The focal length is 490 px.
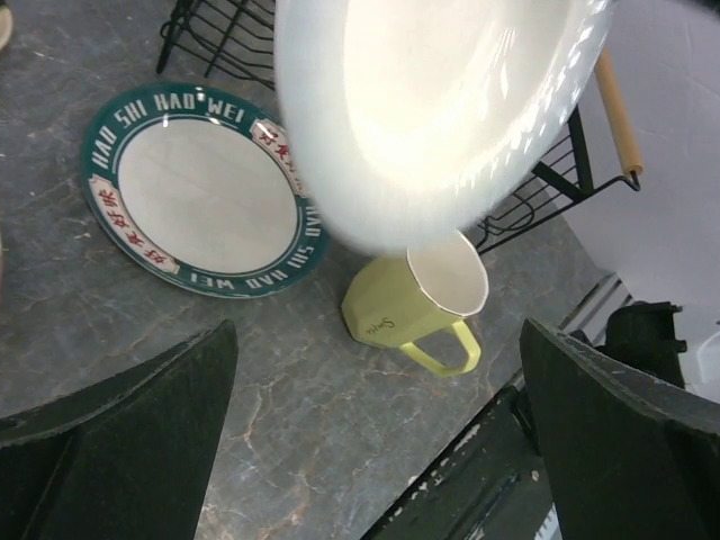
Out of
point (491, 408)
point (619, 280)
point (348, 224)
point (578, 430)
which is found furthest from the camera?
point (619, 280)

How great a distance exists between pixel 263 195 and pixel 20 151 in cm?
17.6

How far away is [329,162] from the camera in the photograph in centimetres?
14.8

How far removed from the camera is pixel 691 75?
626 millimetres

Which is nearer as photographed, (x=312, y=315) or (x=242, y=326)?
(x=242, y=326)

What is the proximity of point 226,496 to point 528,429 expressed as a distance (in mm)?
315

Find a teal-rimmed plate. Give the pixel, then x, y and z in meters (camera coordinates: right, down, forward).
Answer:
(194, 191), at (-0.134, -0.064, 0.402)

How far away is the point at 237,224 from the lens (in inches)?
16.23

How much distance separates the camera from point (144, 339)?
33.7 cm

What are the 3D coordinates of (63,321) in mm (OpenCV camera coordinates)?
(-187, 32, 315)

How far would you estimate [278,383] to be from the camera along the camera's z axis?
0.376m

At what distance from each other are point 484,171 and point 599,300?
594 mm

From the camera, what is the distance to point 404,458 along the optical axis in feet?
1.334

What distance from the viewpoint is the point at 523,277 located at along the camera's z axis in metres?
0.624

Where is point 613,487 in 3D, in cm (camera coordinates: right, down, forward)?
(4.7, 4.1, 8.8)

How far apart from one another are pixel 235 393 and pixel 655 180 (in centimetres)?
66.6

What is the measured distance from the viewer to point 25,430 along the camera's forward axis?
0.074 metres

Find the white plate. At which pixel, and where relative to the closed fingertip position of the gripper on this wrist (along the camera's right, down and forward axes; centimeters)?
(430, 101), offset (2.2, -8.6, 4.4)

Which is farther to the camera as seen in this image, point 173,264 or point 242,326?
point 242,326
